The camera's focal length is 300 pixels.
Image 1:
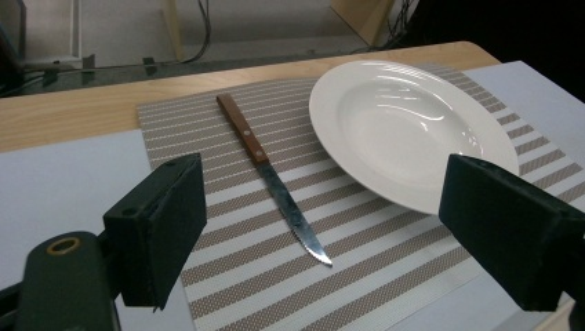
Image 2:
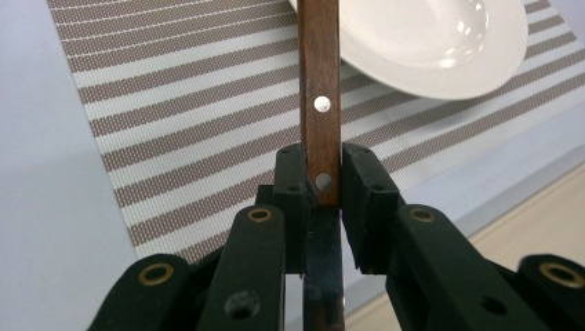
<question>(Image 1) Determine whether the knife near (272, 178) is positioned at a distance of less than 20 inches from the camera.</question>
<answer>Yes.</answer>
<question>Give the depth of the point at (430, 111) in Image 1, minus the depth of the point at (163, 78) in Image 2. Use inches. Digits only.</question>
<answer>6.2</answer>
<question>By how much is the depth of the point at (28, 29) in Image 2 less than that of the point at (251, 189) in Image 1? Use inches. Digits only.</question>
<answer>3.1</answer>
